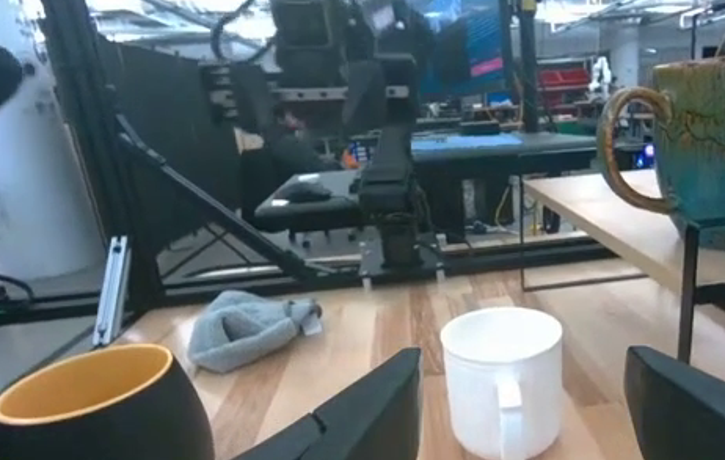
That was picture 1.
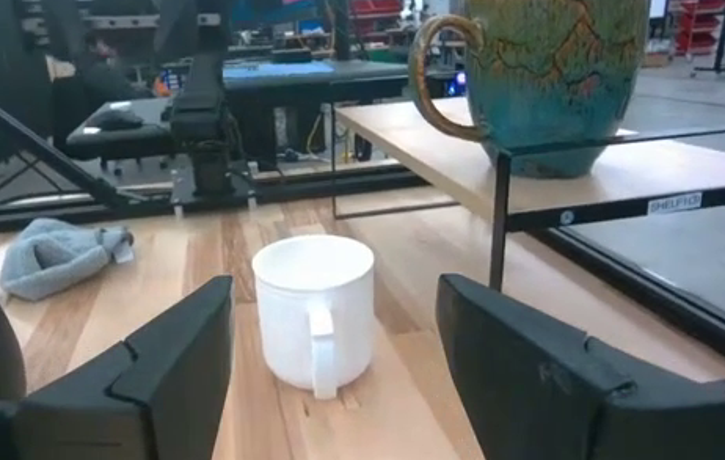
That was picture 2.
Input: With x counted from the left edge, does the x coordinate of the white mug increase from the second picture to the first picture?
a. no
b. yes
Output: b
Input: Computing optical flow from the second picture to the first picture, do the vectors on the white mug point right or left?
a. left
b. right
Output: b
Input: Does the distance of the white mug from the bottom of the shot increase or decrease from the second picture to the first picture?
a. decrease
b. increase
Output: a
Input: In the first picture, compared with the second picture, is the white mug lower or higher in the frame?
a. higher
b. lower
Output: b
